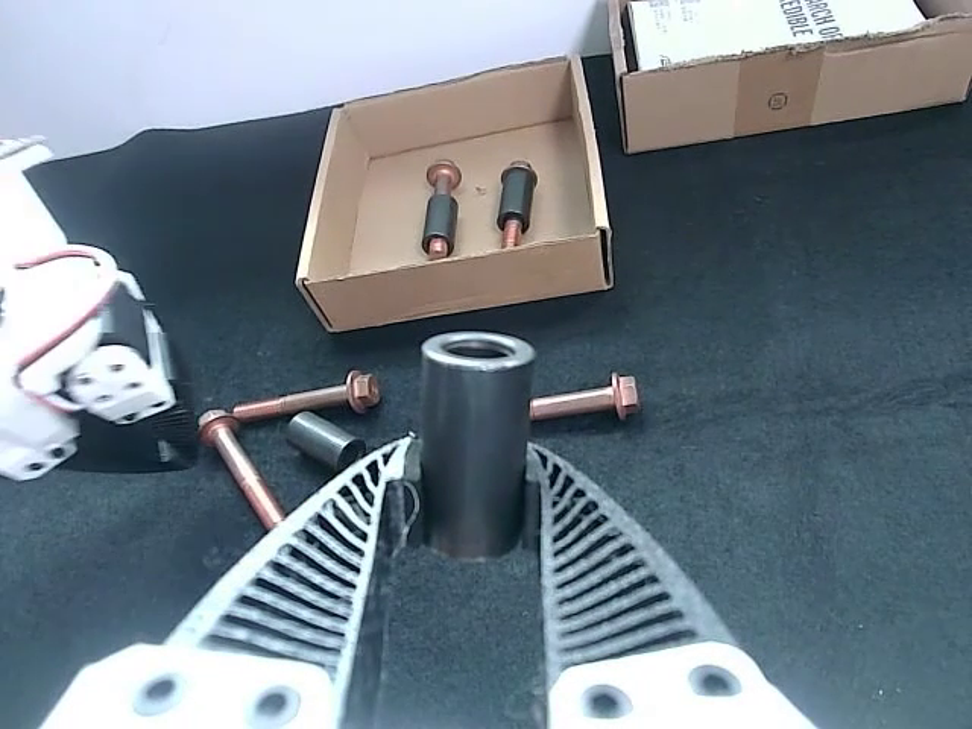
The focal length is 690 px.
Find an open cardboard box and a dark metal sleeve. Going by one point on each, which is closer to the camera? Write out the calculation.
Open cardboard box: at (336, 198), depth ~ 39.5 cm
Dark metal sleeve: at (477, 432), depth ~ 11.9 cm
Comparison: 11.9 < 39.5
Closer: dark metal sleeve
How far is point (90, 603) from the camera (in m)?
0.31
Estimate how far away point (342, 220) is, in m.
0.40
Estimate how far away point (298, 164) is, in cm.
47.7
